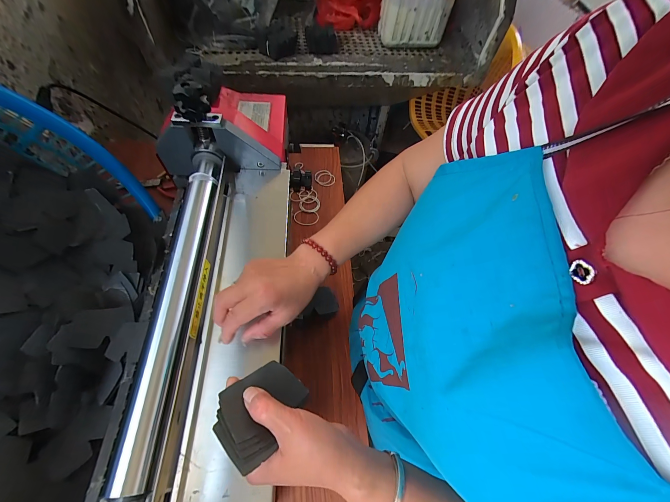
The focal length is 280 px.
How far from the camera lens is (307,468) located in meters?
0.227

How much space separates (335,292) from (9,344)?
1.540 feet

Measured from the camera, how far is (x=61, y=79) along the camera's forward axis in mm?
648

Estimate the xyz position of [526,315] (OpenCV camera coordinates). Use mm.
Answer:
(107, 36, 158)

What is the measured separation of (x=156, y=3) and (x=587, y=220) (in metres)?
1.095

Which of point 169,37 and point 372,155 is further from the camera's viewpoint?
point 372,155

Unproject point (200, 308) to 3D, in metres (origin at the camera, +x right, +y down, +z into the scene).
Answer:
(-0.166, 0.071, 0.348)

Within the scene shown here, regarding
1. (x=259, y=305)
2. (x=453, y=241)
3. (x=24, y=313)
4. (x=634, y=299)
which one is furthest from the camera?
(x=24, y=313)

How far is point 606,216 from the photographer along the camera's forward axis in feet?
0.474

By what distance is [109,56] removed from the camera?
780mm

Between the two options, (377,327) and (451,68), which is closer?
(377,327)

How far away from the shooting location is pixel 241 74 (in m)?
0.819

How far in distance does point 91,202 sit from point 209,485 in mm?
467

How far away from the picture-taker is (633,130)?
15.1 centimetres

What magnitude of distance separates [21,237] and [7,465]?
28.7 centimetres

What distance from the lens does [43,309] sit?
0.409 m

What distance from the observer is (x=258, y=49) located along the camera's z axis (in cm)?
90.0

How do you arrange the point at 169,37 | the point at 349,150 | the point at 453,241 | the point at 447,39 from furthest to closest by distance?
the point at 349,150, the point at 447,39, the point at 169,37, the point at 453,241

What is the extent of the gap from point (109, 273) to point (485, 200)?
0.558 meters

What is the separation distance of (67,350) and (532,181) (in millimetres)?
545

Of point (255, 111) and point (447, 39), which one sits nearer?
point (255, 111)

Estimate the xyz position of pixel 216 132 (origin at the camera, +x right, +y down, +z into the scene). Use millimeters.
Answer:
(-183, -183, 436)

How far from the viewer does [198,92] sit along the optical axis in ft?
1.257
